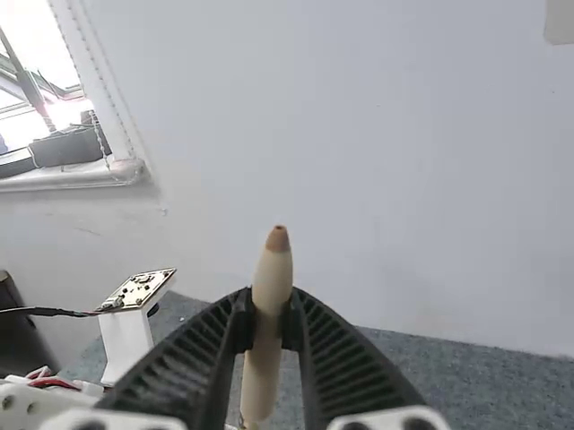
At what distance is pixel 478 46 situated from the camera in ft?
1.142

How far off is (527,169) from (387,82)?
155 millimetres

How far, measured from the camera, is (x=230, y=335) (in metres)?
0.104

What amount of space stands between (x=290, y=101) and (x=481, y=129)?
20.4cm

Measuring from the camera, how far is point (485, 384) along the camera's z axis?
1.486 feet

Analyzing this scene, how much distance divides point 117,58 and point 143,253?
1.154 feet

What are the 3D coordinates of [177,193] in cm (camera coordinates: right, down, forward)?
(-18.5, -3.4, 63.3)

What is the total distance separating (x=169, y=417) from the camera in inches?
2.93

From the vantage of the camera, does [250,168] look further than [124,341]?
Yes

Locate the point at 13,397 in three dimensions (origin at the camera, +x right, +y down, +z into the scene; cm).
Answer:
(-10.3, 6.7, 14.7)

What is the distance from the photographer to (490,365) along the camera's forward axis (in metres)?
0.475

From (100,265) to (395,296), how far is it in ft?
2.069

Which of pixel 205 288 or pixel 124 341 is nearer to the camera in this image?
pixel 124 341

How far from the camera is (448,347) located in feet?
1.674

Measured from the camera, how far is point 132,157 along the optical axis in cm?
63.0

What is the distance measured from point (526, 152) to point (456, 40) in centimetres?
11.9

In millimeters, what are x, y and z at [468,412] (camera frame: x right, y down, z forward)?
(183, 209, 429)

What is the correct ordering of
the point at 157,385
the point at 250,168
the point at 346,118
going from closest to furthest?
1. the point at 157,385
2. the point at 346,118
3. the point at 250,168

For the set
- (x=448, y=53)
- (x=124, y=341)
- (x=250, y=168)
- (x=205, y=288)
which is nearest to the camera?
(x=124, y=341)

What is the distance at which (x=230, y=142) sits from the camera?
0.532 m

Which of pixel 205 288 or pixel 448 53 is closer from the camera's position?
pixel 448 53

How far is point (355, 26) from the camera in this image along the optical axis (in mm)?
390

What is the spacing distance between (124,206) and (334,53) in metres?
0.479
